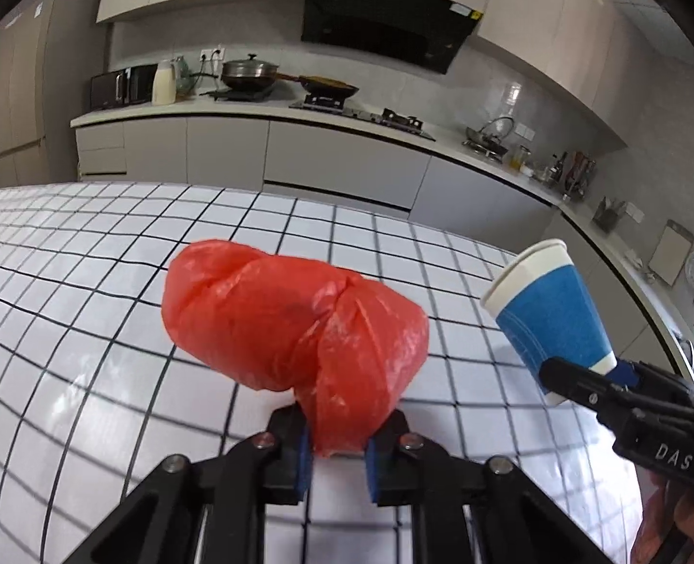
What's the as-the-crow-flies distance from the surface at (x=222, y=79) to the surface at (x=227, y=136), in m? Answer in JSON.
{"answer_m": 0.4}
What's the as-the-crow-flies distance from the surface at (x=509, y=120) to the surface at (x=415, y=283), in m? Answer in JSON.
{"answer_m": 1.9}
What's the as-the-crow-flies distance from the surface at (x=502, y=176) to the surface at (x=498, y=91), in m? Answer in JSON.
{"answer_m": 0.7}
